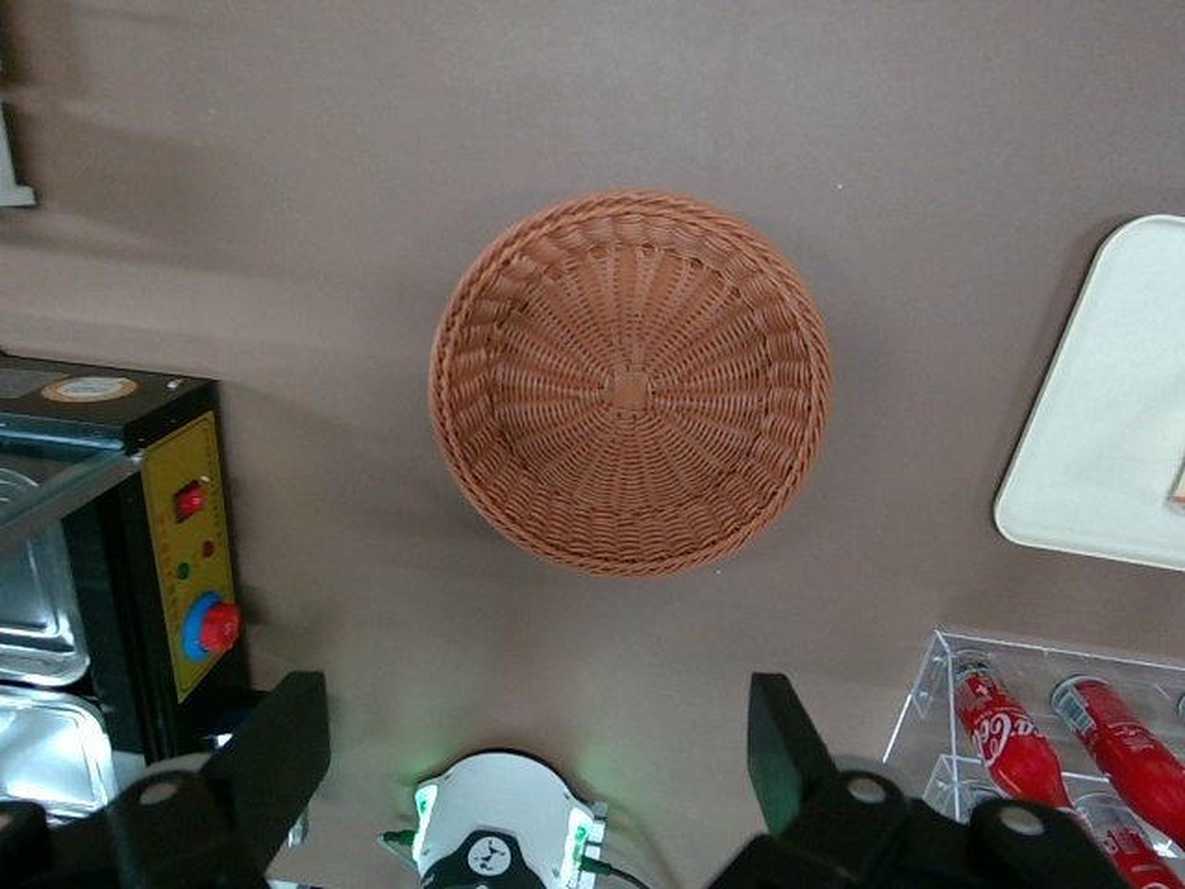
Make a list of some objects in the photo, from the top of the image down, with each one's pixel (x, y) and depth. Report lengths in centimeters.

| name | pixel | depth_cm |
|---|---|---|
| brown wicker basket | [623, 382] | 57.1 |
| white plastic tray | [1098, 458] | 57.0 |
| black yellow oven | [121, 651] | 53.5 |
| red soda bottle | [1004, 736] | 55.5 |
| clear plastic bin | [928, 747] | 69.2 |
| red soda bottle | [1148, 778] | 54.4 |
| red soda bottle | [1110, 821] | 57.5 |

